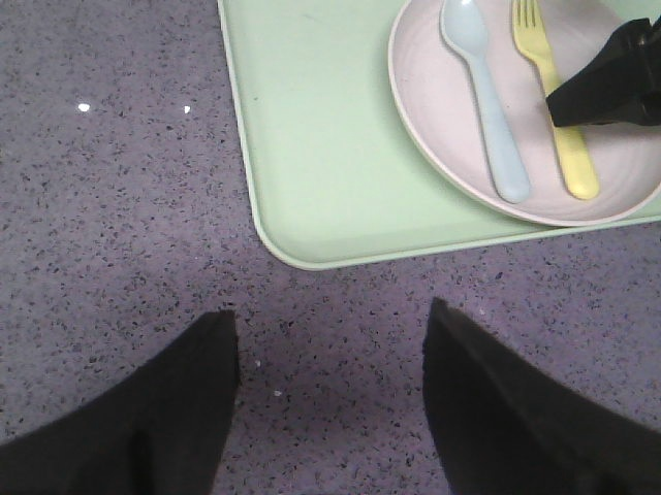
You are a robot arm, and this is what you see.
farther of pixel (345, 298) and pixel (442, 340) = pixel (345, 298)
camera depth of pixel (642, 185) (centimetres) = 32.2
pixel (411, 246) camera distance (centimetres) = 29.6
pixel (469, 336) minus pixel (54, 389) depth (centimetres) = -14.0
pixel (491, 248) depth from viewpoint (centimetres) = 30.9
